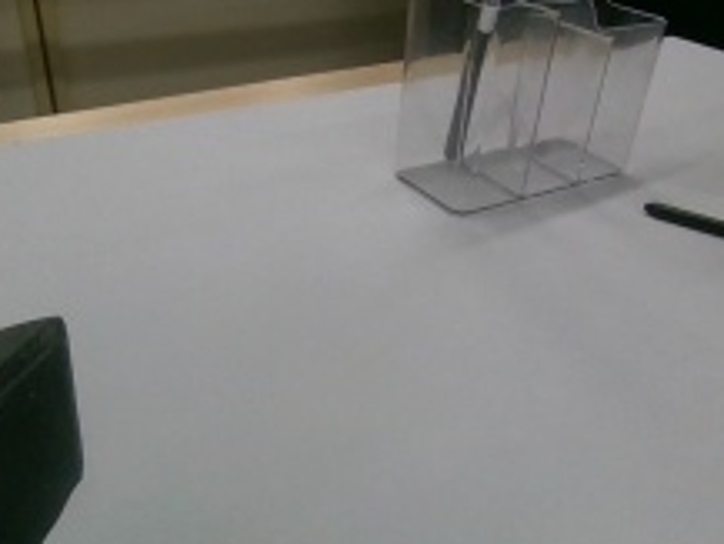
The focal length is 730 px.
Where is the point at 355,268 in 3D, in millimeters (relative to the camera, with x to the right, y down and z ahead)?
(-3, -1, 317)

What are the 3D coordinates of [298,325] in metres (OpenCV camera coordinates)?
(-0.025, 0.021, 0.279)

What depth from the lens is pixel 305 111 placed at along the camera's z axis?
1.562ft

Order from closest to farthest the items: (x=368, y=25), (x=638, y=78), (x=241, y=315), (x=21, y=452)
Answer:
(x=21, y=452) < (x=241, y=315) < (x=638, y=78) < (x=368, y=25)

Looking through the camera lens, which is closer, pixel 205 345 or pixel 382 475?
pixel 382 475

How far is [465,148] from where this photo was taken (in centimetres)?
34.6

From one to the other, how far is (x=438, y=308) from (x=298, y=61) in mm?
1556

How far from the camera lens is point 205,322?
0.908 feet

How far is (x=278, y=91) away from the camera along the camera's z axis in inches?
22.65

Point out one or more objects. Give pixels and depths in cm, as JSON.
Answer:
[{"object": "holder", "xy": [528, 81], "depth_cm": 34.1}, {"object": "thin stick", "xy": [478, 31], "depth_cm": 31.9}]

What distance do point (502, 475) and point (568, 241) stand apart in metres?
0.159

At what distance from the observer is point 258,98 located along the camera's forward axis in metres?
0.559

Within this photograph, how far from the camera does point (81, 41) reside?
1.432 metres

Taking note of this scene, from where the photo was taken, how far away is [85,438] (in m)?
0.221

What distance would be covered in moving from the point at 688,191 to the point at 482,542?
0.280m

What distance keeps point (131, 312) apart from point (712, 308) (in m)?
0.238

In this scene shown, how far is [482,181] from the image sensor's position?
359mm

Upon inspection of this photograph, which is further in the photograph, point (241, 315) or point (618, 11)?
point (618, 11)
